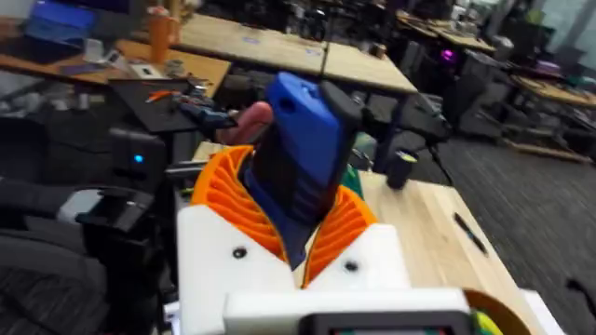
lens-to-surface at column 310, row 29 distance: 9 feet
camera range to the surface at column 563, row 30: 14 feet
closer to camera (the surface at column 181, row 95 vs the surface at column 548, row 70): The surface at column 181, row 95
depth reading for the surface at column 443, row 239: 3 feet
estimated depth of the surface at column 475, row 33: 14 feet
